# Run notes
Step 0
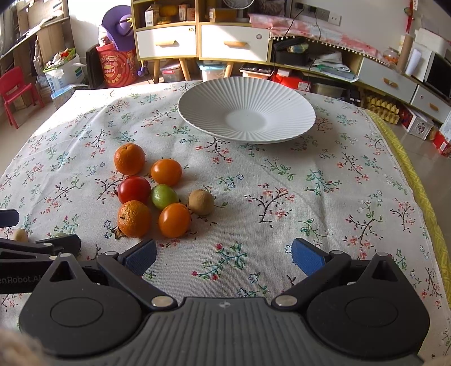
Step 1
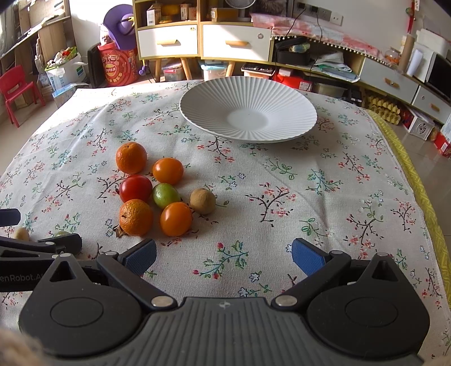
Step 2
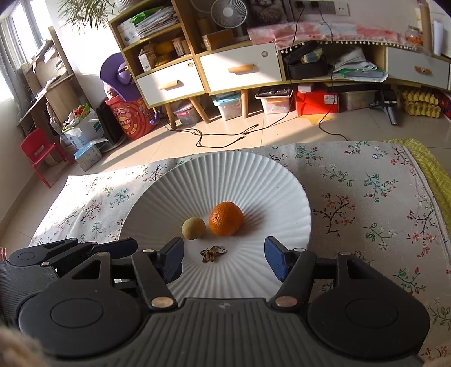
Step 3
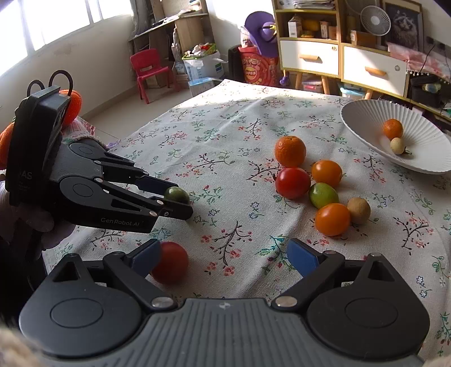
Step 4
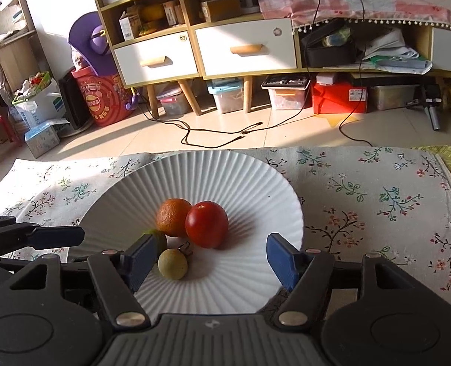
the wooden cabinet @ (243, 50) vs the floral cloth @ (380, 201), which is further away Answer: the wooden cabinet
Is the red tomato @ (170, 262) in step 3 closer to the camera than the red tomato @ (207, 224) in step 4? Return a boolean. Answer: true
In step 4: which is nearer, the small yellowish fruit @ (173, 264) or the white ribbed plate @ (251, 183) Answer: the small yellowish fruit
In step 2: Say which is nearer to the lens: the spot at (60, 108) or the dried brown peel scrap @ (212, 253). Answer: the dried brown peel scrap @ (212, 253)
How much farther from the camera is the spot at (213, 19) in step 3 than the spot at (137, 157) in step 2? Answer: 242 millimetres
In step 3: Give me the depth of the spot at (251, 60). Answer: 1227 millimetres
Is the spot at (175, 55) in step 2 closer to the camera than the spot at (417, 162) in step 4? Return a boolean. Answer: false
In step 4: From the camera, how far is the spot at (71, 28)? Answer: 999 millimetres
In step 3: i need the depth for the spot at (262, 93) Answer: 468 millimetres
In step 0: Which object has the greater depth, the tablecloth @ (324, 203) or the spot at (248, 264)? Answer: the tablecloth @ (324, 203)
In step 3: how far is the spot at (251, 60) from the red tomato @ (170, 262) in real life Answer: 1452 millimetres
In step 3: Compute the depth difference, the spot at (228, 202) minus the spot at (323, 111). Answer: -111 millimetres
